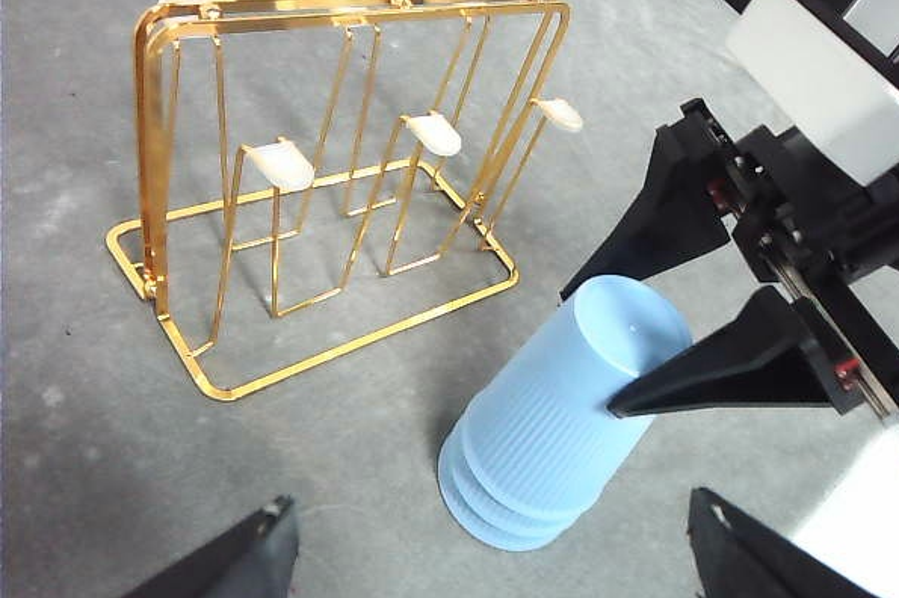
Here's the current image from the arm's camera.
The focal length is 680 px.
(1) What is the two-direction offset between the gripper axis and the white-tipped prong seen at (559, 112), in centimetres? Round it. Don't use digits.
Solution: right: three centimetres and up: six centimetres
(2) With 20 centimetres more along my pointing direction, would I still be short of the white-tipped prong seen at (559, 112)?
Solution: yes
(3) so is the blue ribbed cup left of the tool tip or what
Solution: no
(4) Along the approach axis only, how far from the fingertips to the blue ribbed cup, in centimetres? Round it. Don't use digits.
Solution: seventeen centimetres
